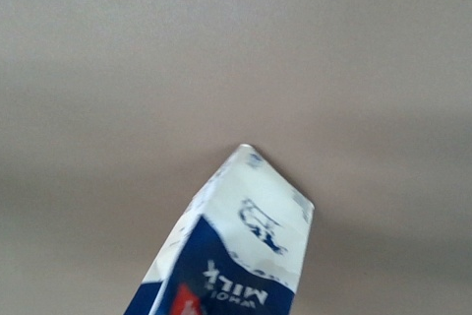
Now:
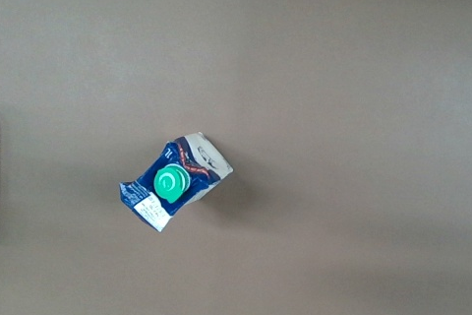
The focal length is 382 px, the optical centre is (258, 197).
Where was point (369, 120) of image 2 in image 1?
out of view
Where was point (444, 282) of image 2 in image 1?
out of view
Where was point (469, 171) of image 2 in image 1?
out of view
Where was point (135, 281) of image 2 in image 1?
out of view
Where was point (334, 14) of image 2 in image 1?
out of view
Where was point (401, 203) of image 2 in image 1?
out of view
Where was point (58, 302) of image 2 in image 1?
out of view
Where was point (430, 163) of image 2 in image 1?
out of view
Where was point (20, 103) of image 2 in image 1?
out of view
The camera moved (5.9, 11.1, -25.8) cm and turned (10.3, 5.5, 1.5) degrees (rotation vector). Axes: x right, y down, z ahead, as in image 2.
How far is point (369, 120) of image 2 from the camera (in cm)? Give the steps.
In image 1: out of view, so can't triangulate
Estimated depth ≈ 54.5 cm
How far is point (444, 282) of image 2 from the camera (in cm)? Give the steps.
In image 1: out of view, so can't triangulate
Estimated depth ≈ 58.5 cm
